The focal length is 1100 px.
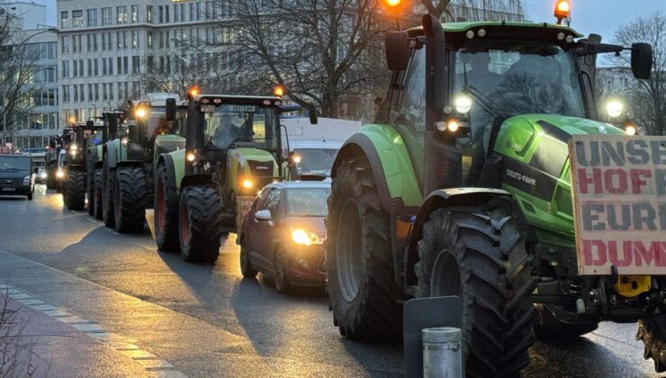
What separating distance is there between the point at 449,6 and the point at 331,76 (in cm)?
1029

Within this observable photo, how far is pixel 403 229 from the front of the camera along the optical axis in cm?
876

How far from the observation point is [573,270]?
23.0 feet

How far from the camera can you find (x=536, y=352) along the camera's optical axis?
942 cm

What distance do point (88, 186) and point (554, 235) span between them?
25.7m

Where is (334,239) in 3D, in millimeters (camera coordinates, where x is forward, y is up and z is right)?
(10125, -469, 12)

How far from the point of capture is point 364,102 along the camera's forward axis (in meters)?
41.5

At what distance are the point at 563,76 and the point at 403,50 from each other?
53.9 inches

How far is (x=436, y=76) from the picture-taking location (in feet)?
26.5

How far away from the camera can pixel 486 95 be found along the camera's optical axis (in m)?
8.30

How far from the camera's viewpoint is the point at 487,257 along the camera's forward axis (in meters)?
6.84

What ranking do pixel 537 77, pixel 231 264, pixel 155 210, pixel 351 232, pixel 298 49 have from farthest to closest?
pixel 298 49 → pixel 155 210 → pixel 231 264 → pixel 351 232 → pixel 537 77

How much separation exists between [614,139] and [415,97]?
230 centimetres

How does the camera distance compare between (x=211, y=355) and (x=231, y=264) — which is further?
(x=231, y=264)

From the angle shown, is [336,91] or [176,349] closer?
[176,349]

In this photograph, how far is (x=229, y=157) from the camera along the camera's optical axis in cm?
1941

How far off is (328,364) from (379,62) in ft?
91.3

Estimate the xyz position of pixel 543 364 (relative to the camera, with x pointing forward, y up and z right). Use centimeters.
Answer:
(884, -142, 169)

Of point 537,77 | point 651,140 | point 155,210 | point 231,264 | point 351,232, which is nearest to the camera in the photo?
point 651,140

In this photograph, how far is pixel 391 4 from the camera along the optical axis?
8430 mm

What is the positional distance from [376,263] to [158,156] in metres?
14.5

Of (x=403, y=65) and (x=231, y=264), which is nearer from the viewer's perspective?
(x=403, y=65)

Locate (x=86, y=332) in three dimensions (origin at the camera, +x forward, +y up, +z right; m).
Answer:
(10.33, -1.35, -2.32)
